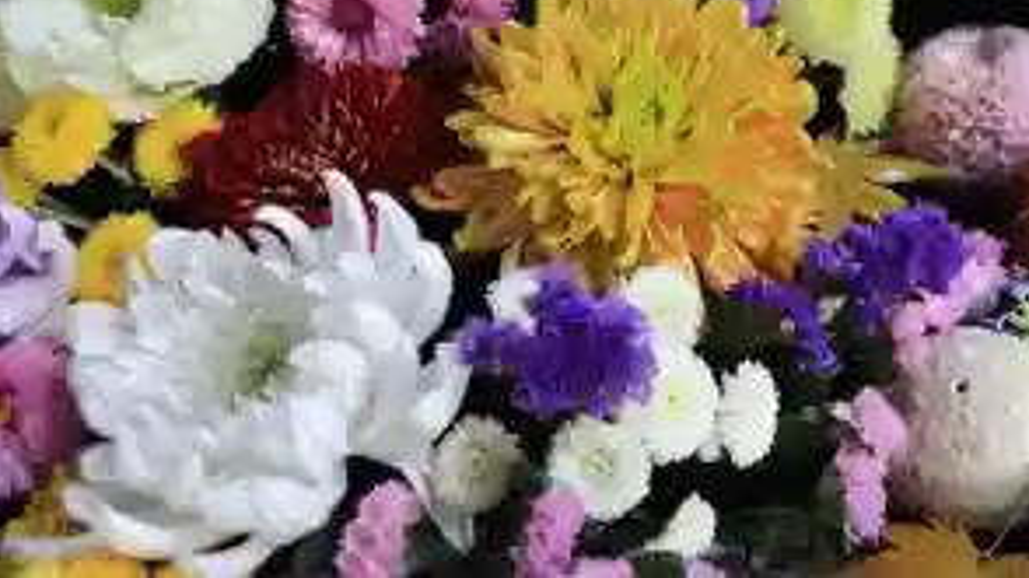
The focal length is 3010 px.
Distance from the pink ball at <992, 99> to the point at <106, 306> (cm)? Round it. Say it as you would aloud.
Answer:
Twenty-five centimetres
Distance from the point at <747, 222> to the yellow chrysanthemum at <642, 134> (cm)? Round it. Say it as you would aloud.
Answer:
Four centimetres
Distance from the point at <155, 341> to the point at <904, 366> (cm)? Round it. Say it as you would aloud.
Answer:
Nineteen centimetres
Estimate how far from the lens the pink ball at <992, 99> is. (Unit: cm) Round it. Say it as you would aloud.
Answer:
Eighty-four centimetres
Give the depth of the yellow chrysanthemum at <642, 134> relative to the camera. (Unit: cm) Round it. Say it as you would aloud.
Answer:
Seventy-three centimetres
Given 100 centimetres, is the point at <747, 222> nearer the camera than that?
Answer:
Yes
